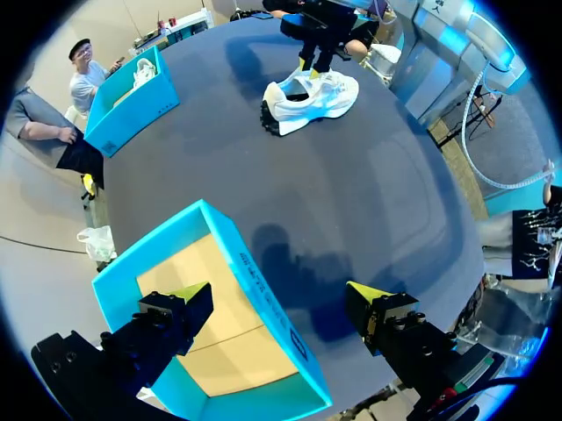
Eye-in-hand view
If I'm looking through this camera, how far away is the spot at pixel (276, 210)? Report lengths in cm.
36.7 cm
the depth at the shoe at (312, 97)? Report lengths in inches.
12.8 in
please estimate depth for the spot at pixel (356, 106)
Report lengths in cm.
42.8 cm
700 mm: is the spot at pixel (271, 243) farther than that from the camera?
no
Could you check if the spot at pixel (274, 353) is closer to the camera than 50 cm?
yes
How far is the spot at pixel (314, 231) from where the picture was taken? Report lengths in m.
0.359 m
